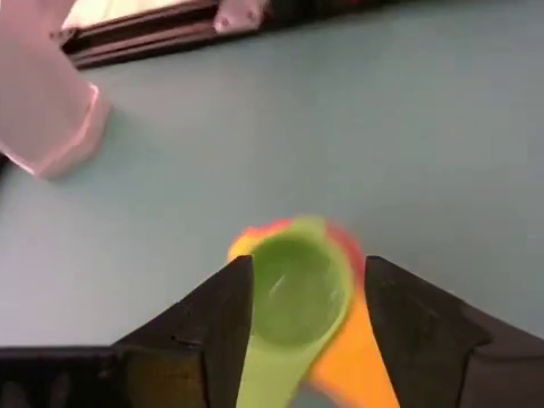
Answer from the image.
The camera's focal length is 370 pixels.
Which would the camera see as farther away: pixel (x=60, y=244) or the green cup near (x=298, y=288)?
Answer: pixel (x=60, y=244)
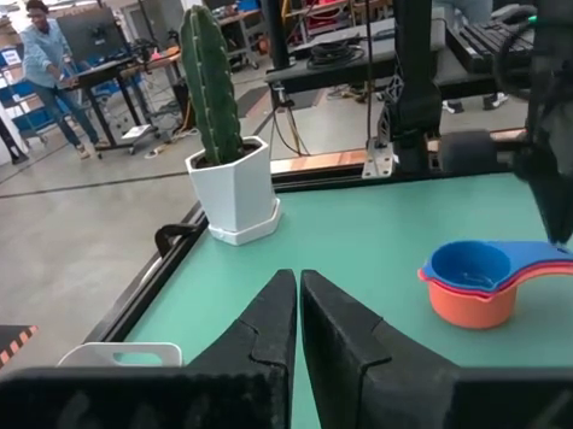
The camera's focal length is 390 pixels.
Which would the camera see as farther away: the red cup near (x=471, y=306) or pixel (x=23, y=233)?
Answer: pixel (x=23, y=233)
